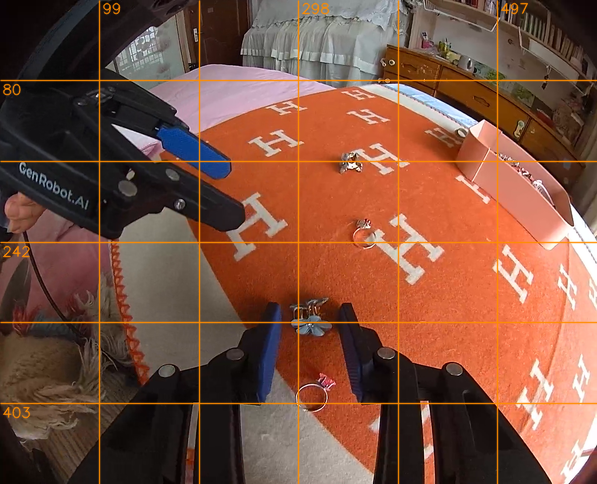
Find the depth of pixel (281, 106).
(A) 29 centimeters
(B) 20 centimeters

A

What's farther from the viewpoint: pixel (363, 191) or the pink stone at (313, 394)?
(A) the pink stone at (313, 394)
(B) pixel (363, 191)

B

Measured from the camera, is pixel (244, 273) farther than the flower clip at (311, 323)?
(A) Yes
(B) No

A

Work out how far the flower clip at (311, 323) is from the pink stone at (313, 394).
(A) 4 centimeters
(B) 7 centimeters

A

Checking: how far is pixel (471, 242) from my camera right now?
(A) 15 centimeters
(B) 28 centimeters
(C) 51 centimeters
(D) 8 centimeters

A

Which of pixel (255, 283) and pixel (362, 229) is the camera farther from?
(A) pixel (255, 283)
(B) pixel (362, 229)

B

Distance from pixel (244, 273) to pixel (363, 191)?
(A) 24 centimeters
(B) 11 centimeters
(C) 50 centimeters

B

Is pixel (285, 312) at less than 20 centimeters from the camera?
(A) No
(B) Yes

B

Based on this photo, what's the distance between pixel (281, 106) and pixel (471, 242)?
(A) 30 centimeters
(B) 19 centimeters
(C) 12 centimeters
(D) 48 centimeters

A

